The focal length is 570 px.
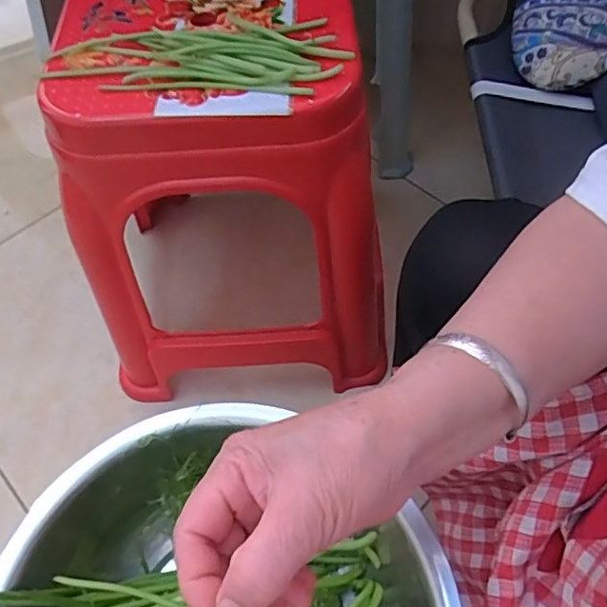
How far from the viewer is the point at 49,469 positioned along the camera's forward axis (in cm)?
77.3

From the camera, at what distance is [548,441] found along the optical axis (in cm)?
41.1

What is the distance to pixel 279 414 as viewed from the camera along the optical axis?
48.9 centimetres

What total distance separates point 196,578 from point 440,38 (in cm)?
108.1

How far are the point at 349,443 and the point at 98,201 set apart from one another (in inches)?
15.70

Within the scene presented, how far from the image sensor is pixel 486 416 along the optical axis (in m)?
0.271

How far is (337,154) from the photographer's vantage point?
51.8 centimetres

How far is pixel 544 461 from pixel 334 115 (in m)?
0.325

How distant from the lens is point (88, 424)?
80.2 centimetres

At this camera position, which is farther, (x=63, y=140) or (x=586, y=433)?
(x=63, y=140)

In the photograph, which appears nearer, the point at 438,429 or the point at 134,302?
the point at 438,429

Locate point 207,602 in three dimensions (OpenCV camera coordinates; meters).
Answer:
(-0.038, 0.119, 0.229)

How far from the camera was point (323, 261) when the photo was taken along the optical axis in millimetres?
615

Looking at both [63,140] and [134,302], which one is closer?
[63,140]

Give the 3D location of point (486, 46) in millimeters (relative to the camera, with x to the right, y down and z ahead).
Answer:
(224, -315, 695)

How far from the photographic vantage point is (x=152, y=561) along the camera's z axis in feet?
1.708

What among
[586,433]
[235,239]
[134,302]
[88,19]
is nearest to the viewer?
[586,433]

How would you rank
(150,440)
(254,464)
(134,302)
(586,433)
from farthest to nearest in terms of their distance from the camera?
(134,302) → (150,440) → (586,433) → (254,464)

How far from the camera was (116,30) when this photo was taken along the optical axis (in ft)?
1.757

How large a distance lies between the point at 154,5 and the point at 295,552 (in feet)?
1.777

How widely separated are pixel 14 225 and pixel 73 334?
0.909 feet

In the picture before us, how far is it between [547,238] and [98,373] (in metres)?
0.696

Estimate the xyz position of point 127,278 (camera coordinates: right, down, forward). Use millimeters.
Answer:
(-192, -28, 619)
